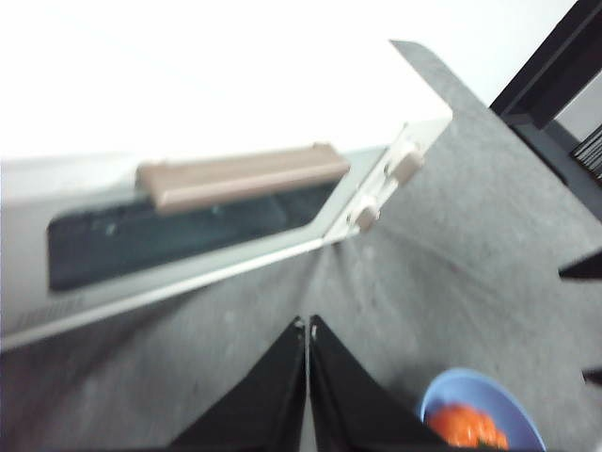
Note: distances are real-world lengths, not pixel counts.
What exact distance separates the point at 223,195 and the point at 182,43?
0.114m

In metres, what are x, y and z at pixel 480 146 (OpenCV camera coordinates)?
(0.340, -0.158, 0.847)

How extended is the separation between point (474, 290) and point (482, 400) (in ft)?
0.594

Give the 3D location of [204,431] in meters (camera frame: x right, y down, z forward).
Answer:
(-0.017, 0.034, 0.072)

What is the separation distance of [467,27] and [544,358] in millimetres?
984

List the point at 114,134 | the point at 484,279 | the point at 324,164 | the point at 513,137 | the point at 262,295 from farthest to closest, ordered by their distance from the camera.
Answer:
1. the point at 513,137
2. the point at 484,279
3. the point at 262,295
4. the point at 324,164
5. the point at 114,134

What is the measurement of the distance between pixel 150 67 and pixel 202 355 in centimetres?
23.6

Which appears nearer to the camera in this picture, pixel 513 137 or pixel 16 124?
pixel 16 124

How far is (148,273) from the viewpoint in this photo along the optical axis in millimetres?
323

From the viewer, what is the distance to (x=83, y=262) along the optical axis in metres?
0.268

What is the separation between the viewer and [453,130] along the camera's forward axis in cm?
84.5

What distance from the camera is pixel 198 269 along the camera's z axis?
1.202 feet

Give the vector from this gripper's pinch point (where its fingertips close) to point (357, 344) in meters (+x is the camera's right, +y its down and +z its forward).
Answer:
(0.050, 0.092, 0.319)

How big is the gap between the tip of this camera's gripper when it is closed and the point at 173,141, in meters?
0.143

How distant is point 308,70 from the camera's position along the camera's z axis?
12.63 inches

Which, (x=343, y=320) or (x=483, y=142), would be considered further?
(x=483, y=142)

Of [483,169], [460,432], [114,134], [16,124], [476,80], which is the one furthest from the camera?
[476,80]

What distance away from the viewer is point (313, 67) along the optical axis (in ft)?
1.075

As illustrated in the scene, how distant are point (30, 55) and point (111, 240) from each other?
109 mm

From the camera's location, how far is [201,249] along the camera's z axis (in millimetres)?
338

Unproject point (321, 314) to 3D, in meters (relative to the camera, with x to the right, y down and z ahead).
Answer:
(0.014, 0.091, 0.446)

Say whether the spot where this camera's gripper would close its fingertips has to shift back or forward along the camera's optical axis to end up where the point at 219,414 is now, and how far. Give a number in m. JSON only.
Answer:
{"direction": "back", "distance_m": 0.047}

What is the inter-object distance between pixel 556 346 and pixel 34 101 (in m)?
0.628

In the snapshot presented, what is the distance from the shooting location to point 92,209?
0.761ft

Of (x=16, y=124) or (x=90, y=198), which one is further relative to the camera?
(x=90, y=198)

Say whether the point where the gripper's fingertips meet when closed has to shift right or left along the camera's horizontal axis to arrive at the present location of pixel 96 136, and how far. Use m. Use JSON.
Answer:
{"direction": "left", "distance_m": 0.100}

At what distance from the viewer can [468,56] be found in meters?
1.309
